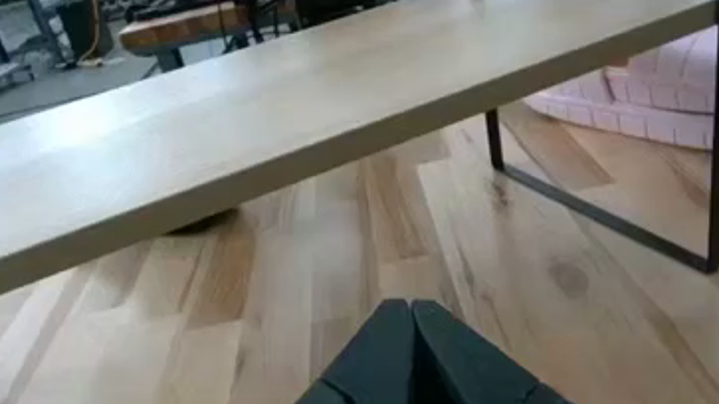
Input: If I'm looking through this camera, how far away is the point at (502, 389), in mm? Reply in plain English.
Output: The z-distance from the camera to the point at (502, 389) is 71 millimeters.
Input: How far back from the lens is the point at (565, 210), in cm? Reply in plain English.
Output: Seen from the camera, the point at (565, 210) lies at a depth of 44.3 centimeters.
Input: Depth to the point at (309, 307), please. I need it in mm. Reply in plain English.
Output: Measured from the camera, the point at (309, 307) is 404 millimeters away.
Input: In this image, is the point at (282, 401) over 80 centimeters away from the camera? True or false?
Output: False
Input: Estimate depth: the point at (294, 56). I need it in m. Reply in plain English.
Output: The depth of the point at (294, 56) is 0.359 meters.
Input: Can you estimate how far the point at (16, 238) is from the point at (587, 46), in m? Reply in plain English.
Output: The direct distance between the point at (587, 46) and the point at (16, 238) works out to 0.226 meters.
